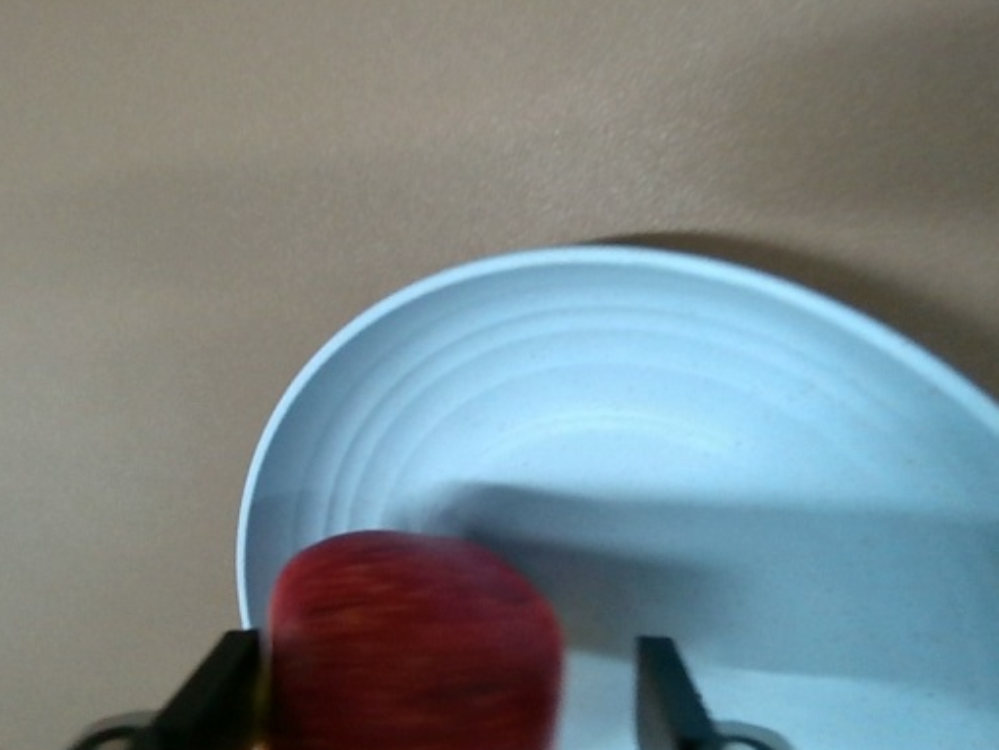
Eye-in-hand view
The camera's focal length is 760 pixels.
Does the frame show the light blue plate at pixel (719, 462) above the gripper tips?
yes
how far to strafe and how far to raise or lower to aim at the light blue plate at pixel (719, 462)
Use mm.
56 mm to the right / 50 mm up
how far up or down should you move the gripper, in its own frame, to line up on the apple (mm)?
18 mm up
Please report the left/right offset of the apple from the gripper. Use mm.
5 mm to the left
